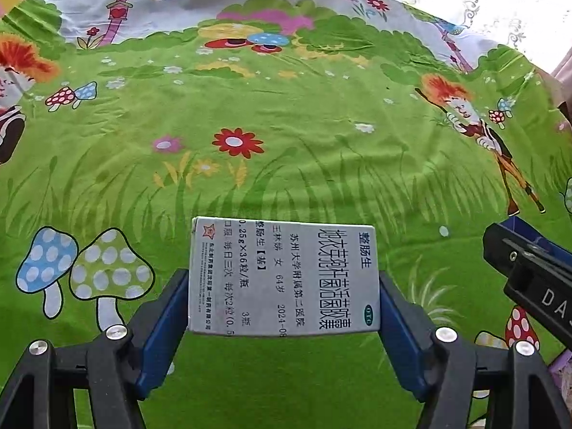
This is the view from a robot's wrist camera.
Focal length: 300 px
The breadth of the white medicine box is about 39mm.
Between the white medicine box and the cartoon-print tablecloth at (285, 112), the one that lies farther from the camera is the cartoon-print tablecloth.
